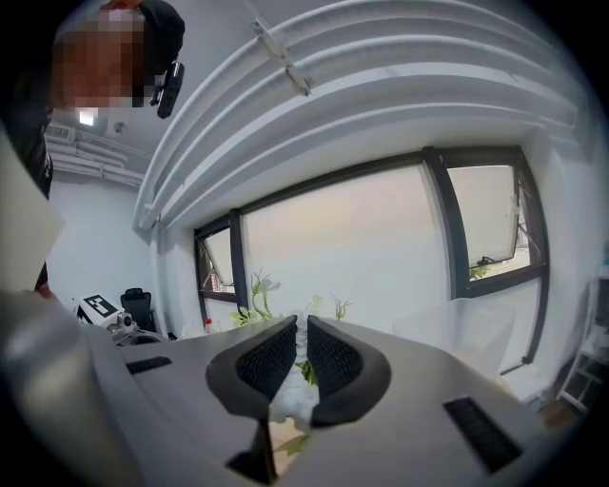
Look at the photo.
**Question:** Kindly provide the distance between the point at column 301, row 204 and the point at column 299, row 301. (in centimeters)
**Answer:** 72.2

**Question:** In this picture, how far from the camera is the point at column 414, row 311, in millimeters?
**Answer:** 702

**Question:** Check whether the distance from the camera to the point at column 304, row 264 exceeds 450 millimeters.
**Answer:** Yes.

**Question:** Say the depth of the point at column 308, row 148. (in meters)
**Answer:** 0.642

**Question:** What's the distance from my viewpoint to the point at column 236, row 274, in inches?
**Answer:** 48.2

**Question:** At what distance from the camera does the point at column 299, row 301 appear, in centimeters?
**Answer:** 103.8

